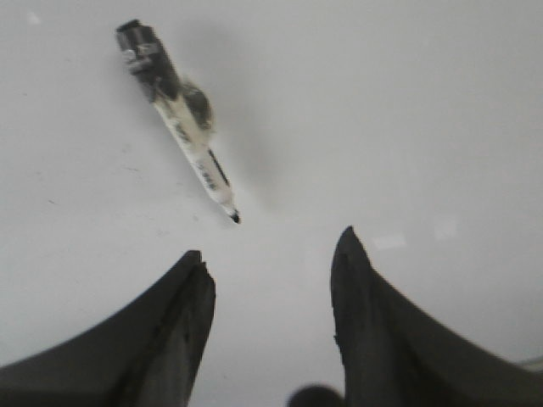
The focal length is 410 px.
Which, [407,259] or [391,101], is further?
[407,259]

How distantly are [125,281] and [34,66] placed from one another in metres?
0.159

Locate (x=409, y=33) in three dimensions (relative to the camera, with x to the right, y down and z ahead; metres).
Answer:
(0.082, -0.091, 0.251)

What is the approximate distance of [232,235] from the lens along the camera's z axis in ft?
0.991

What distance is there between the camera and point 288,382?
37.4cm

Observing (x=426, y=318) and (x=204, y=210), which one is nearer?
(x=426, y=318)

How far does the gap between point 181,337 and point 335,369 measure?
31.8 cm

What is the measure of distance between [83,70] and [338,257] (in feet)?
0.649

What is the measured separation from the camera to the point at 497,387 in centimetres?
6.0

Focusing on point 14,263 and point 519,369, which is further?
point 14,263

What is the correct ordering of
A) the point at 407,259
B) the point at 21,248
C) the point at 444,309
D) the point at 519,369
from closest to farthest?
the point at 519,369
the point at 21,248
the point at 407,259
the point at 444,309

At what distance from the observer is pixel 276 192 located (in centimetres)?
29.0

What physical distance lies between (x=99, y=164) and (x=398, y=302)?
0.754ft

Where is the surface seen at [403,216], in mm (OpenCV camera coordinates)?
(97, 24, 309)

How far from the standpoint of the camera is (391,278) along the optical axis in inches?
13.15

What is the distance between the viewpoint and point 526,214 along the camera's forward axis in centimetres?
31.8

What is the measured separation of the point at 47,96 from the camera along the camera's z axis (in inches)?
9.75

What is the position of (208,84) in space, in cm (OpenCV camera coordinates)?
(-3.9, -6.1, 25.4)

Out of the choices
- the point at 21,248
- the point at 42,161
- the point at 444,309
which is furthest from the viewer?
the point at 444,309

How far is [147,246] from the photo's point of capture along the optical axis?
29.9cm

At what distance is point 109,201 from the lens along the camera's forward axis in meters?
0.281

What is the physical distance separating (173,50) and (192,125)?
46 millimetres

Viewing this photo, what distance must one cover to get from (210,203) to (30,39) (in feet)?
0.469
